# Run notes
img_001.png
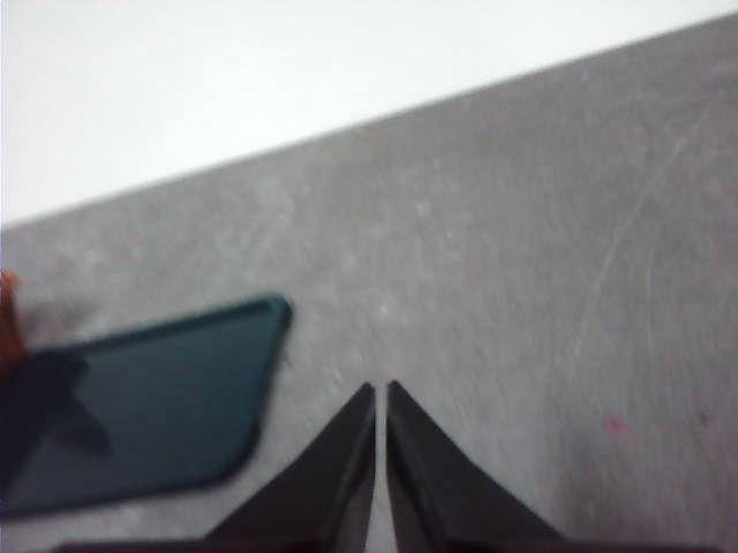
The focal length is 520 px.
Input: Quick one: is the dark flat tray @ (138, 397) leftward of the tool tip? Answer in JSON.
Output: {"result": true}
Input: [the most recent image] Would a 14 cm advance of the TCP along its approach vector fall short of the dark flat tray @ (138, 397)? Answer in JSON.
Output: {"result": true}
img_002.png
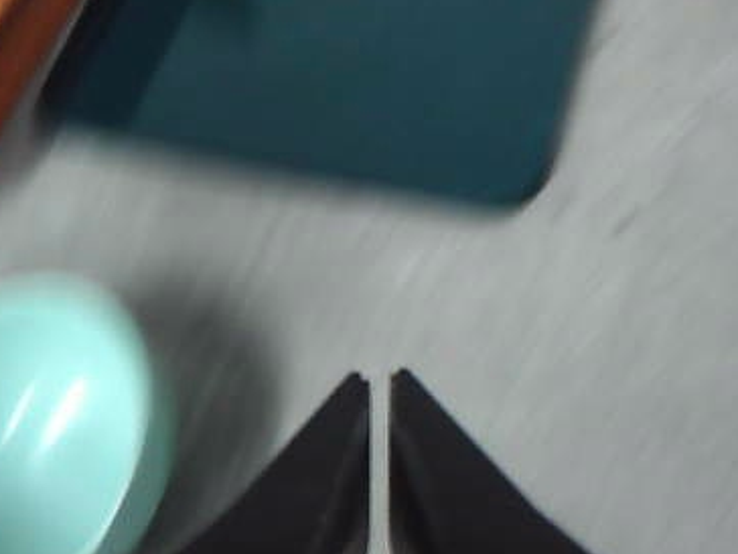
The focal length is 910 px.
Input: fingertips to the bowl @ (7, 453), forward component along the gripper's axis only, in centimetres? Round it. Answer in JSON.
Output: {"result_cm": 21}
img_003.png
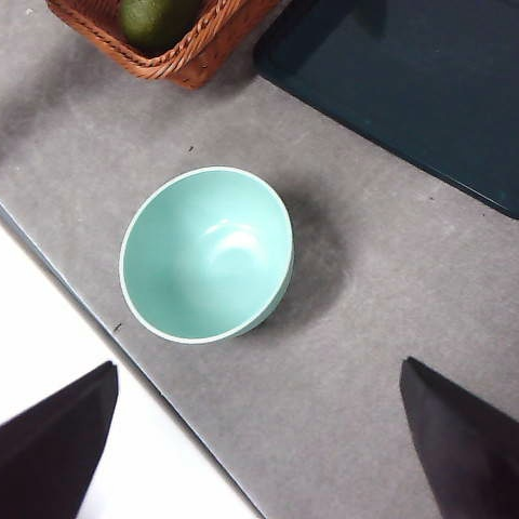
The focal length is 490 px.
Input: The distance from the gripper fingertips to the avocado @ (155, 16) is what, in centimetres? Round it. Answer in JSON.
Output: {"result_cm": 38}
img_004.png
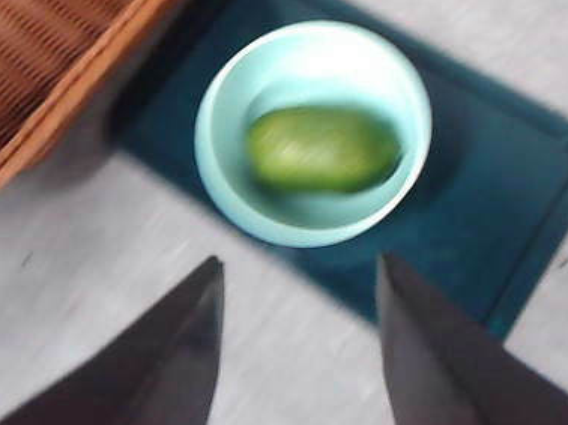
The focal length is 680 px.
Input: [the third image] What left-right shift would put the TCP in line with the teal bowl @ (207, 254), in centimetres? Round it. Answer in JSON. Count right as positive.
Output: {"right_cm": -4}
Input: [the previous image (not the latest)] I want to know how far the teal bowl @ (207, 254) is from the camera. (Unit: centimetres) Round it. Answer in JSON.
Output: {"result_cm": 37}
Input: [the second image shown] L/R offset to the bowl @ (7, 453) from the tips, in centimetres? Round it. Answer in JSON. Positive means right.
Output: {"right_cm": -15}
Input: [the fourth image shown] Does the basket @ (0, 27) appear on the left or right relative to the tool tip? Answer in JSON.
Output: {"result": "left"}
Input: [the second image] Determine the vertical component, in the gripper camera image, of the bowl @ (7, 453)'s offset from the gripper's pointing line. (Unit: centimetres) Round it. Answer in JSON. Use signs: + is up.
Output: {"up_cm": -17}
